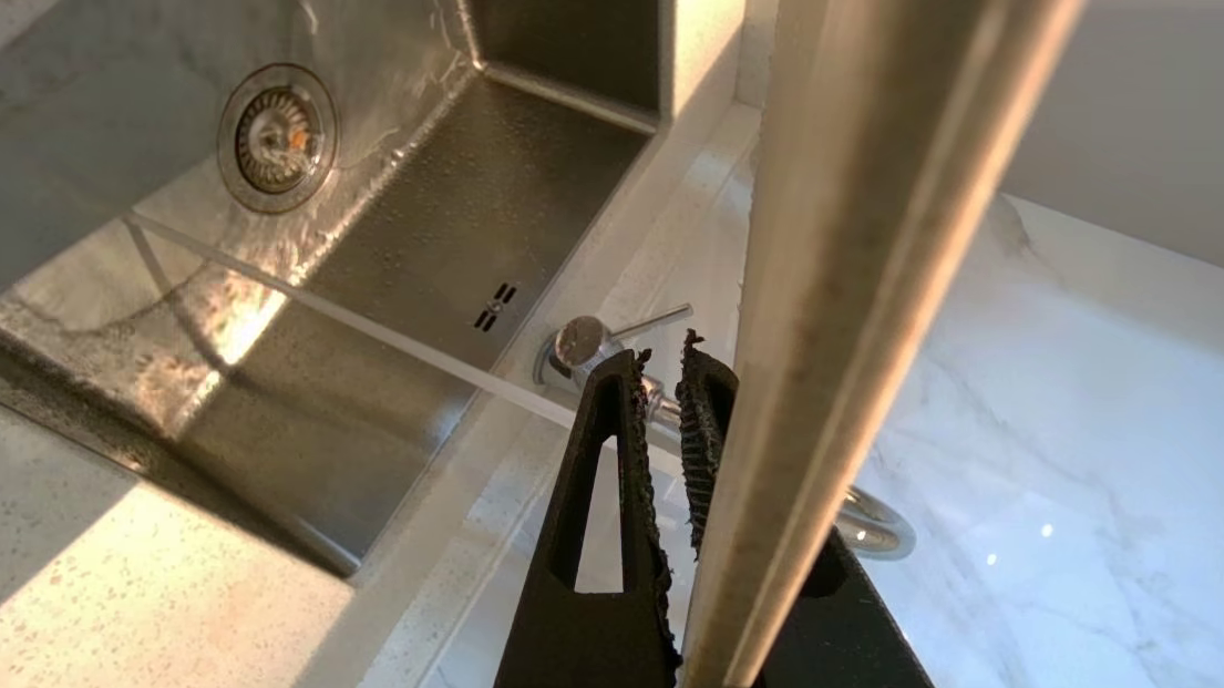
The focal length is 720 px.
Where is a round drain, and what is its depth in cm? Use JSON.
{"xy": [278, 117], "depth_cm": 50.2}
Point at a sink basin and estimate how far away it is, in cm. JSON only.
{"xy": [288, 422], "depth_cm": 54.2}
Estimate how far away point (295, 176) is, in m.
0.537
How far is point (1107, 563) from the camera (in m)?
0.533
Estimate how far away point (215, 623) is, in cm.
36.1
